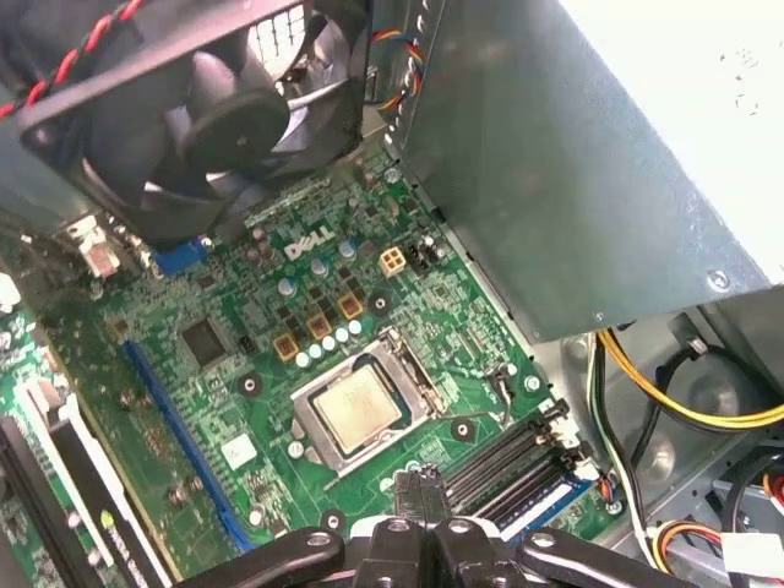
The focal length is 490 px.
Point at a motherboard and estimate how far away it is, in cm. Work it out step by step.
Pixel: (316, 349)
Edges: (129, 503), (512, 328)
Size in the image = sqrt((512 - 129)^2 + (503 - 328)^2) = 421 px
Real size: about 18.6 cm
Distance from the camera = focal length * real size / size in the image = 490 * 18.6 / 421 = 21.6 cm
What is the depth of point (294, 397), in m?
0.233
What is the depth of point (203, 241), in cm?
24.3
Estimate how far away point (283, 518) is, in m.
0.224
